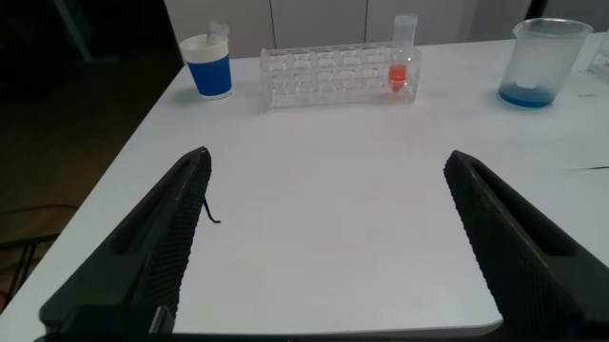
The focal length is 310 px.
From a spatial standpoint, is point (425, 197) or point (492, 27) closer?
point (425, 197)

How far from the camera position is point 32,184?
165.1cm

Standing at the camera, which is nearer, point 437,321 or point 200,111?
point 437,321

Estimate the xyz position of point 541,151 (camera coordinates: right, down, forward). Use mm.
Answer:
(298, -23, 373)

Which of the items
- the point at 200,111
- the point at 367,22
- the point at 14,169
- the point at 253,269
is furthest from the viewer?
the point at 14,169

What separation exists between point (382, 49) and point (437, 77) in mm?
132

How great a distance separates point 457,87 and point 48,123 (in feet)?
8.59

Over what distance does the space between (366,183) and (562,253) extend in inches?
10.95

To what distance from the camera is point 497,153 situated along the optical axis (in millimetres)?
375

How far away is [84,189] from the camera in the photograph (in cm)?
158.9

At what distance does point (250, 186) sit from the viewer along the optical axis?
362 millimetres

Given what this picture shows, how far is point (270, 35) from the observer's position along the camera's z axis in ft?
4.34

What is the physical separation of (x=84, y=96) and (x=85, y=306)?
297.6cm

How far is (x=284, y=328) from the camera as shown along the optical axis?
24.0cm

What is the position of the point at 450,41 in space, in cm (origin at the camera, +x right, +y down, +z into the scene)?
(54.1, -45.9, 108.8)

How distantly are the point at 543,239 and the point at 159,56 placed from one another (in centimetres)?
342.5

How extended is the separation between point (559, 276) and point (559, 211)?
0.31 m

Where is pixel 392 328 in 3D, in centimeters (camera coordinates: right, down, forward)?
(7.2, 12.2, 23.4)

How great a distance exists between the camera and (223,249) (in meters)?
0.30

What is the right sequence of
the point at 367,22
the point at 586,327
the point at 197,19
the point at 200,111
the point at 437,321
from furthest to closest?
1. the point at 367,22
2. the point at 197,19
3. the point at 200,111
4. the point at 437,321
5. the point at 586,327

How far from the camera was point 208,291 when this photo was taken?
268 millimetres

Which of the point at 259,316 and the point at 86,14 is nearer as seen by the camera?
the point at 259,316

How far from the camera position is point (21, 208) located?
1.52 metres
